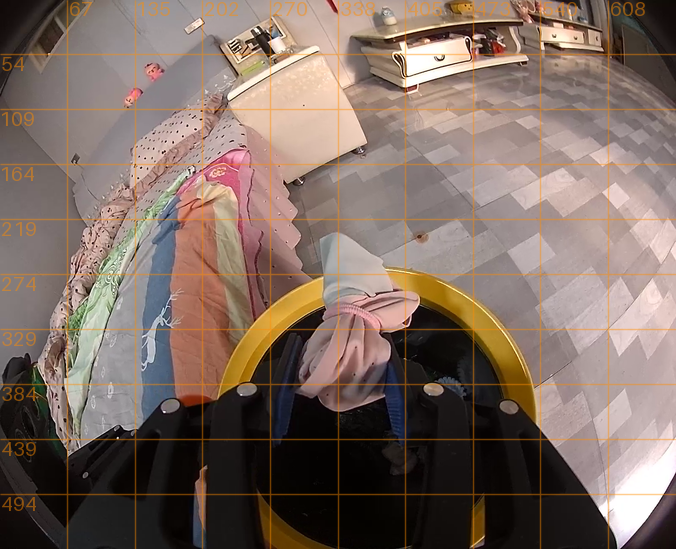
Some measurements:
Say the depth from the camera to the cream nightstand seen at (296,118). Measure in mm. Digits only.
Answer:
985
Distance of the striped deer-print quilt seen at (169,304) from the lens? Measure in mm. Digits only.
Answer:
378
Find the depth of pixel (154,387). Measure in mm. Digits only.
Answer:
308
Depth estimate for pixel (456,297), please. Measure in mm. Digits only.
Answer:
178
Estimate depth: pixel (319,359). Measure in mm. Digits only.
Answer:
97
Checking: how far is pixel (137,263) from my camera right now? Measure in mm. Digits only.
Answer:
589
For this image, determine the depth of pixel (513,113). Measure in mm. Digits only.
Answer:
972
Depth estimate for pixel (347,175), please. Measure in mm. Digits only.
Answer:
1176
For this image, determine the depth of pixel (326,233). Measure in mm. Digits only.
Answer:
1039
